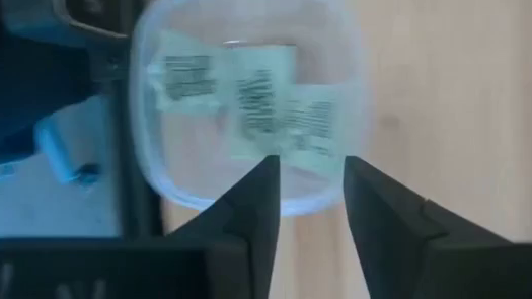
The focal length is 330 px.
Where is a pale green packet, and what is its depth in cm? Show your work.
Position in the image: (185, 66)
Endpoints: (186, 34), (186, 113)
Apparent size = 113 − 34 = 79 px
True size ≈ 3.1 cm
Distance from the camera = focal length × true size / apparent size = 330 × 3.1 / 79 = 12.9 cm
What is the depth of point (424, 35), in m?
0.159
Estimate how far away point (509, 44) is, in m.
0.156
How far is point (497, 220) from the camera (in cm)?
16.0
